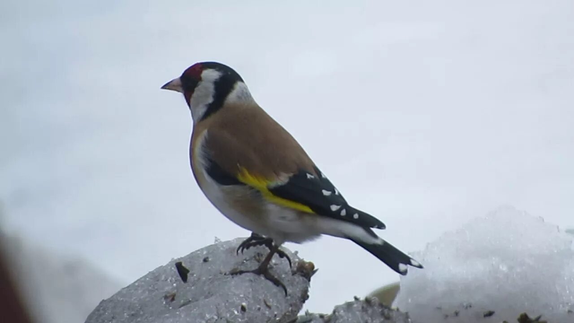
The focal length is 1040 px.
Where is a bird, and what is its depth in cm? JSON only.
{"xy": [267, 174], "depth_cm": 38.4}
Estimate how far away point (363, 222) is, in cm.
37.1
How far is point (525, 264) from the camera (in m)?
0.397
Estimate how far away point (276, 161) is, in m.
0.388
